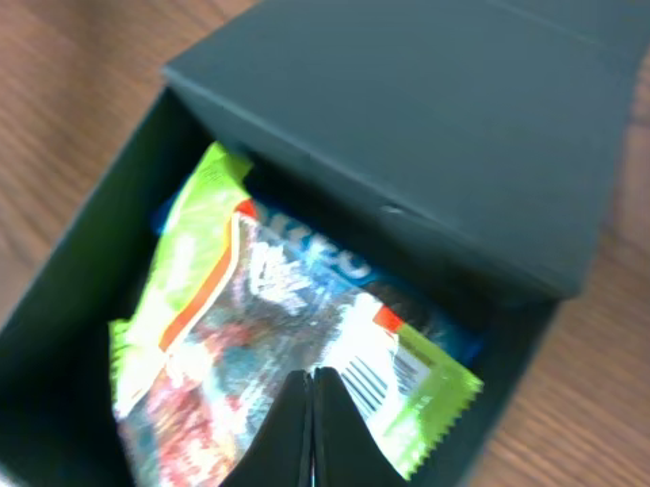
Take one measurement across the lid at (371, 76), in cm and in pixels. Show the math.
Physical span ~ 20.9 cm
Endpoints: (218, 31), (619, 151)
Span in pixels = sqrt((619 - 218)**2 + (151 - 31)**2) = 419 px
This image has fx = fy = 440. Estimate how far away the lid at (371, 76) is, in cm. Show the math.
Depth = focal length * physical span / span in pixels = 440 * 20.9 / 419 = 21.9 cm
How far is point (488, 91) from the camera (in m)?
0.230
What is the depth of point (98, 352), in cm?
26.1
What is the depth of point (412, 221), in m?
0.182
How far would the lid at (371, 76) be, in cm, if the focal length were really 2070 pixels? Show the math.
Depth = focal length * physical span / span in pixels = 2070 * 20.9 / 419 = 103.3 cm
